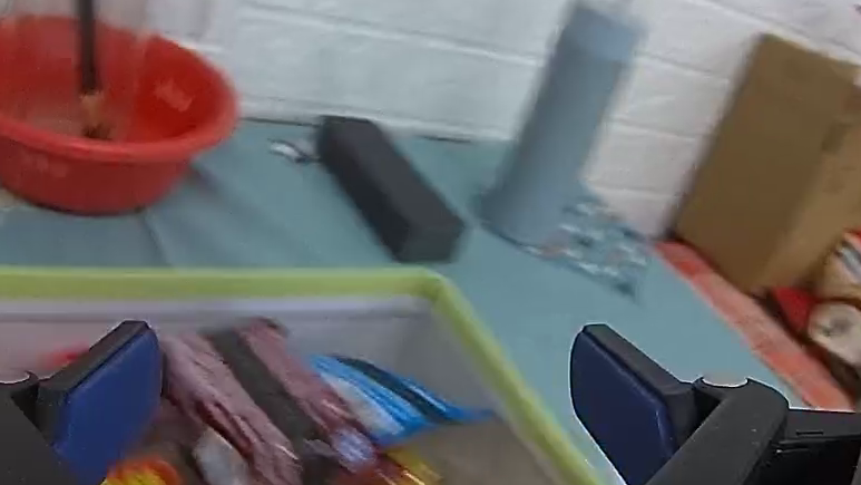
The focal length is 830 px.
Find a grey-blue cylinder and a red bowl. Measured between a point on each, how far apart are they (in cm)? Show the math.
Grey-blue cylinder: pixel (588, 58), depth ≈ 56.4 cm
Red bowl: pixel (192, 99), depth ≈ 55.6 cm
Offset in the image plane ≈ 27.5 cm
Depth offset = 56.4 - 55.6 = 0.8 cm
Total distance = sqrt(offset in the image plane^2 + depth offset^2) = sqrt(27.5^2 + 0.8^2) = 27.5 cm
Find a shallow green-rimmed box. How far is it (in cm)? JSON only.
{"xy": [526, 482], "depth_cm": 29.7}
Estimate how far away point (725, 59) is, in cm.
85.6
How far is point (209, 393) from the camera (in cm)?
25.6
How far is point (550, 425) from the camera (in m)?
0.297
